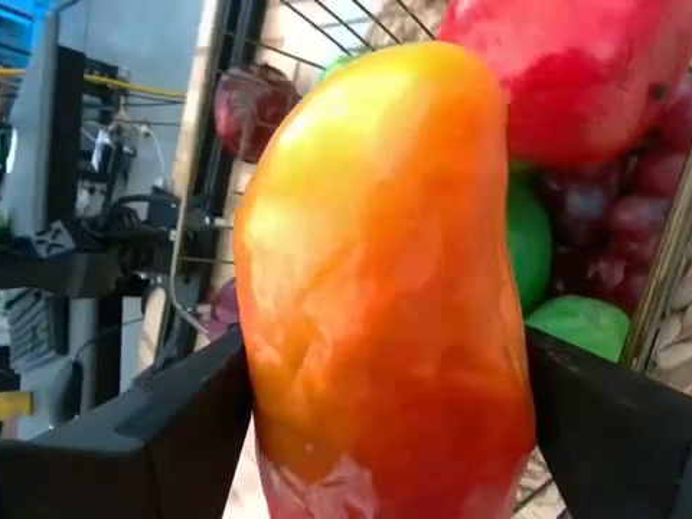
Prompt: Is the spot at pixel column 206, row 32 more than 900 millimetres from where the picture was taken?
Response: nope

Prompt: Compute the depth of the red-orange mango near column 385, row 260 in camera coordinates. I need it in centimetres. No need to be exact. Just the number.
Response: 7

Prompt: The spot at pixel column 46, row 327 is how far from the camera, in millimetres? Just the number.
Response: 819

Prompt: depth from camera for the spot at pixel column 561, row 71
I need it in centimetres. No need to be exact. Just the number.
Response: 14

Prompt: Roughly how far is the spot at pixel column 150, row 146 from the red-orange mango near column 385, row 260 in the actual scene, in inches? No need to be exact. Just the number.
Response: 132

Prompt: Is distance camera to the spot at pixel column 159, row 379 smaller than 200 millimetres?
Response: yep

